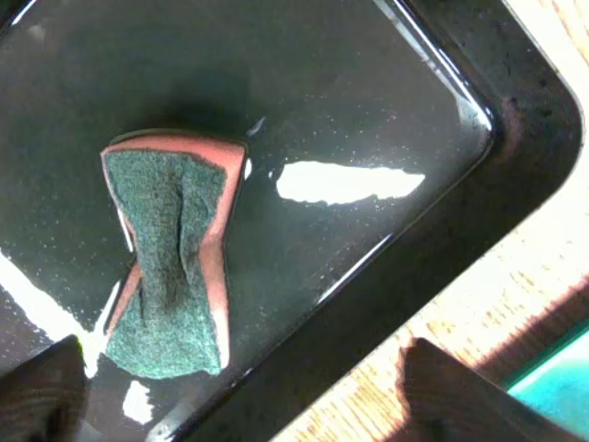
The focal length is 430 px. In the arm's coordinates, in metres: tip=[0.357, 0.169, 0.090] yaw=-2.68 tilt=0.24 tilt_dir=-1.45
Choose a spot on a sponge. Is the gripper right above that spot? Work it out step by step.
Sponge: at (155, 323)
Going straight down, the gripper lands at: (227, 234)
Offset right in the picture ≈ -0.027 m
Offset up in the picture ≈ -0.022 m
Picture right, in the arm's axes = (cos(yaw), sin(yaw)) = (cos(-2.68), sin(-2.68)) = (-0.895, -0.445)
Picture up, in the arm's axes = (-sin(yaw), cos(yaw)) = (0.445, -0.895)
Move = offset right × picture right + offset up × picture up = -0.027 × (-0.895, -0.445) + (-0.022) × (0.445, -0.895) = (0.014, 0.032) m
Target = tip + move = (0.357, 0.169) + (0.014, 0.032) = (0.371, 0.201) m
Length of the move = √(0.014² + 0.032²) = 0.035 m
Lined up (within 0.02 m)? 0.035 ≥ 0.02, so no
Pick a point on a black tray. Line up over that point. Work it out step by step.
Black tray: at (493, 144)
Going straight down, the gripper lands at: (227, 234)
Offset right in the picture ≈ 0.111 m
Offset up in the picture ≈ 0.039 m
Picture right, in the arm's axes = (cos(yaw), sin(yaw)) = (cos(-2.68), sin(-2.68)) = (-0.895, -0.445)
Picture up, in the arm's axes = (-sin(yaw), cos(yaw)) = (0.445, -0.895)
Move = offset right × picture right + offset up × picture up = 0.111 × (-0.895, -0.445) + 0.039 × (0.445, -0.895) = (-0.082, -0.084) m
Target = tip + move = (0.357, 0.169) + (-0.082, -0.084) = (0.275, 0.085) m
Length of the move = √((-0.082)² + (-0.084)²) = 0.117 m
Lined up already (within 0.02 m)? 0.117 ≥ 0.02, so no
